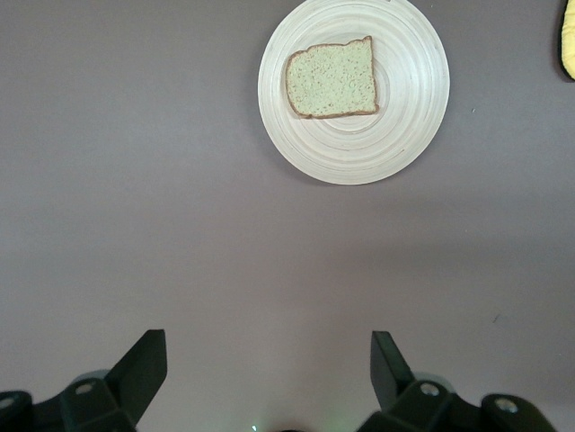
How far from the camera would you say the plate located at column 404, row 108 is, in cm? Depth: 57.2 centimetres.
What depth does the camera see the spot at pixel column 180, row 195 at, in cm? Depth: 63.4 centimetres.
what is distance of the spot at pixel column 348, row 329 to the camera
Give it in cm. I'd say 66.0 centimetres.
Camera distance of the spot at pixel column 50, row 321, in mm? It's roughly 694 millimetres from the lens.
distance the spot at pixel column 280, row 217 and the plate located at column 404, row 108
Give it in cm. The distance is about 27.9 centimetres.
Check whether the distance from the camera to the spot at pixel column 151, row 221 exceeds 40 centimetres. yep
